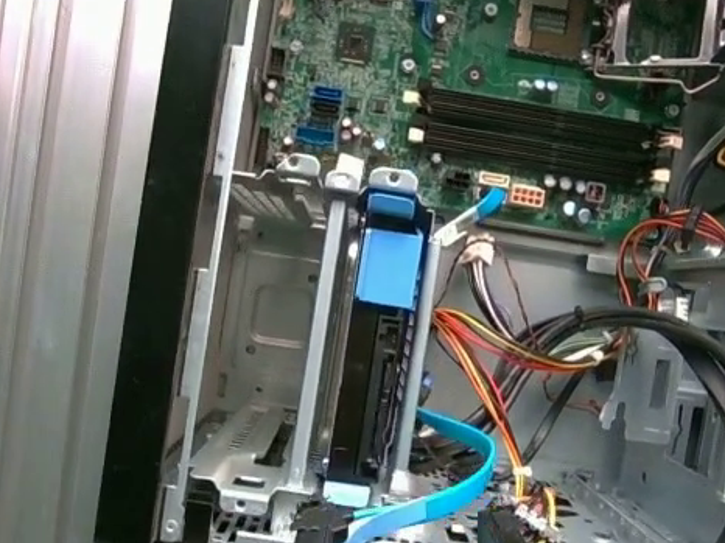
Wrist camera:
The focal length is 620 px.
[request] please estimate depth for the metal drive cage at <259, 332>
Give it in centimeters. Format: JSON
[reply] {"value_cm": 37.7}
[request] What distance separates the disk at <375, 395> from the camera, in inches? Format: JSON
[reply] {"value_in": 8.8}
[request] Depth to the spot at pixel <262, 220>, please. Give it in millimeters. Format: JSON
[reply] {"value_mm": 378}
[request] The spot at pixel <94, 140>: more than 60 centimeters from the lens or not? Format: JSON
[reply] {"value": false}
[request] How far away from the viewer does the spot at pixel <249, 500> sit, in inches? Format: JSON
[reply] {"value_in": 8.6}
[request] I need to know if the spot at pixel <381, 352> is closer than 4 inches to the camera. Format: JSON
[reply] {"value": false}
